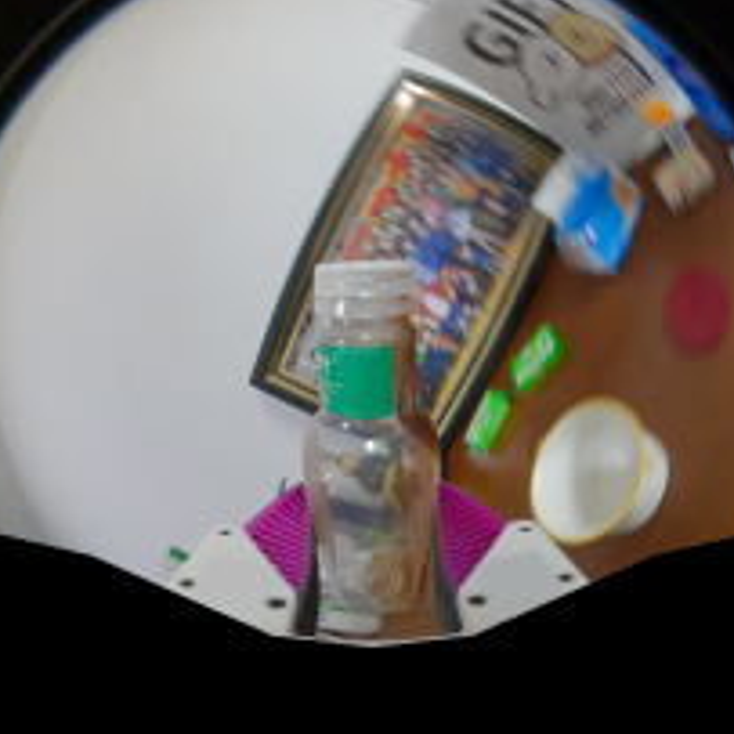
Of the two, pixel 128,301 and pixel 432,128, which is closest to the camera?
=> pixel 432,128
Could you work out the distance between pixel 511,395 and pixel 128,301? Use centimetres. Round it. Number only.
=> 70
Which has the larger depth value, pixel 580,265 or pixel 370,233?
=> pixel 370,233
Of pixel 511,395 and pixel 200,316, which one is farther from the camera?
=> pixel 200,316
In this picture, how far from the camera is pixel 482,417? Use centimetres. Round it. Number only.
=> 41
Determine the distance from pixel 200,316 to pixel 370,233. Use centimetres. Round it. Number only.
=> 33
